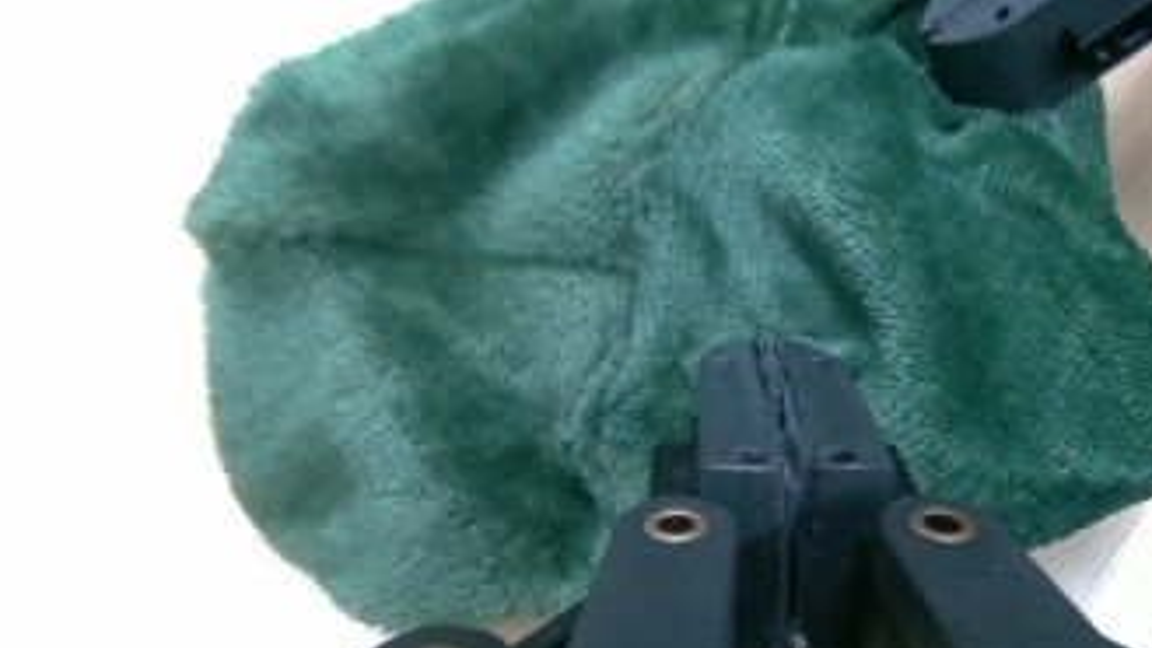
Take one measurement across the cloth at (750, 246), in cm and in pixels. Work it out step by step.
Actual size: about 14.3 cm
Endpoints: (209, 325), (1110, 195)
Apparent size = sqrt((1110 - 209)^2 + (325 - 195)^2) = 910 px
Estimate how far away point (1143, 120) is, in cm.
22.3
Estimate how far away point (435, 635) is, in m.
0.062
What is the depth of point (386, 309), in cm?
12.9
